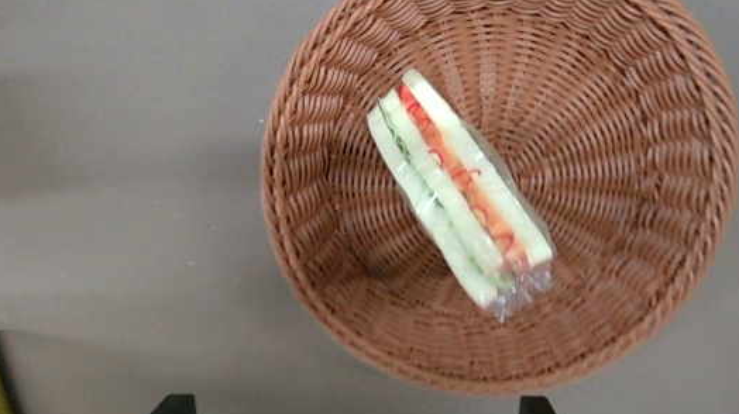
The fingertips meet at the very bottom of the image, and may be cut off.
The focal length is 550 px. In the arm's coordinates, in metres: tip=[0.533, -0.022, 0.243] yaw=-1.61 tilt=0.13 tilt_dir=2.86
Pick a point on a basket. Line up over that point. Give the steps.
Basket: at (612, 95)
Spot straight below the gripper: (393, 209)
Offset right in the picture ≈ 0.144 m
Offset up in the picture ≈ 0.076 m
Picture right, in the arm's axes = (cos(yaw), sin(yaw)) = (cos(-1.61), sin(-1.61)) = (-0.039, -0.999)
Picture up, in the arm's axes = (-sin(yaw), cos(yaw)) = (0.999, -0.039)
Move = offset right × picture right + offset up × picture up = 0.144 × (-0.039, -0.999) + 0.076 × (0.999, -0.039) = (0.070, -0.147) m
Target = tip + move = (0.533, -0.022) + (0.070, -0.147) = (0.603, -0.169) m
Distance to move = √(0.070² + (-0.147)²) = 0.163 m
Already lined up (within 0.02 m)? 0.163 ≥ 0.02, so no
